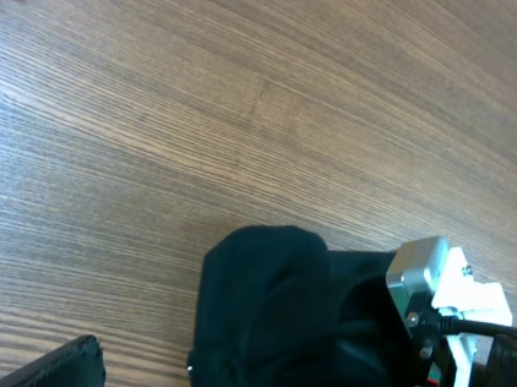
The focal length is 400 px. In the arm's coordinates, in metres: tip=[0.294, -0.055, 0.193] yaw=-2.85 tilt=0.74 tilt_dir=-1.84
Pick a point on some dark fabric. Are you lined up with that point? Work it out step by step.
Dark fabric: at (288, 365)
Spot straight below the gripper: (167, 302)
Error right in the image: about 0.064 m
Error up in the image: about -0.036 m
Image right, in the arm's axes = (cos(yaw), sin(yaw)) = (cos(-2.85), sin(-2.85)) = (-0.958, -0.287)
Image up, in the arm's axes = (-sin(yaw), cos(yaw)) = (0.287, -0.958)
Move = error right * image right + error up * image up = 0.064 * (-0.958, -0.287) + (-0.036) * (0.287, -0.958) = (-0.072, 0.016) m
Target = tip + move = (0.294, -0.055) + (-0.072, 0.016) = (0.222, -0.039) m
Distance to move = sqrt((-0.072)^2 + 0.016^2) = 0.074 m
Lined up (within 0.02 m)? 0.074 >= 0.02, so no
